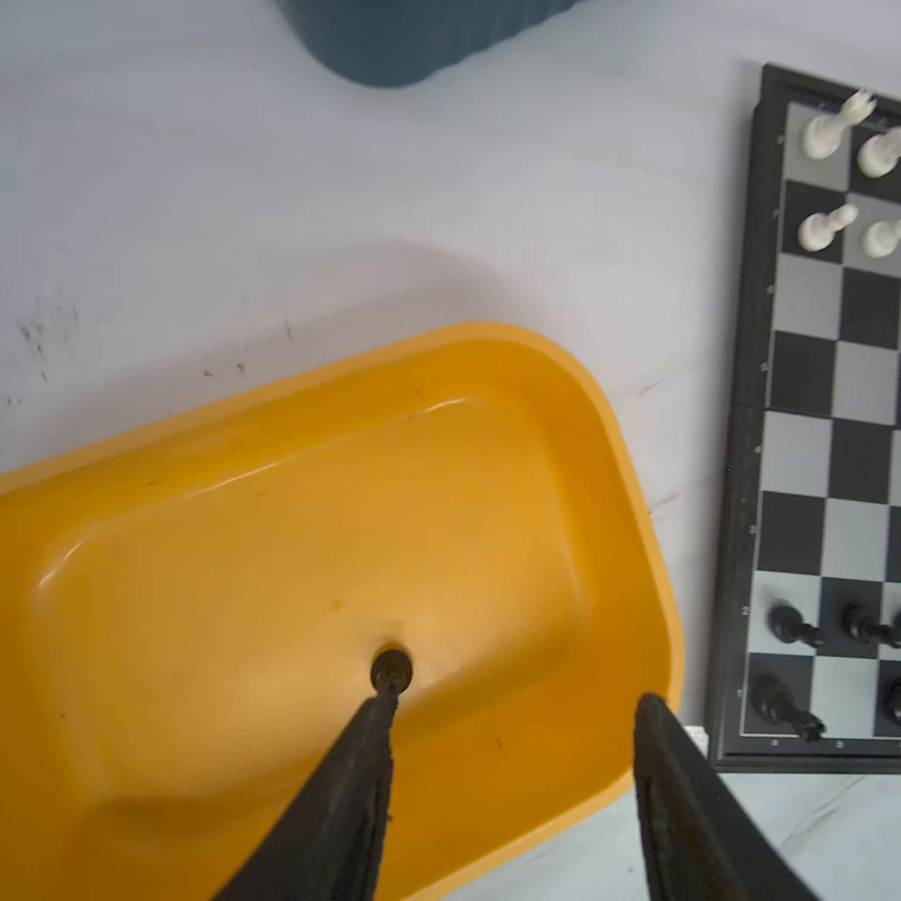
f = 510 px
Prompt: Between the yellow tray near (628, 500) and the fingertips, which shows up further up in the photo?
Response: the yellow tray near (628, 500)

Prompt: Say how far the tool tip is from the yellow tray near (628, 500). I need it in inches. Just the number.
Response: 4.0

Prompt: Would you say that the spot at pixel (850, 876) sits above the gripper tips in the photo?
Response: no

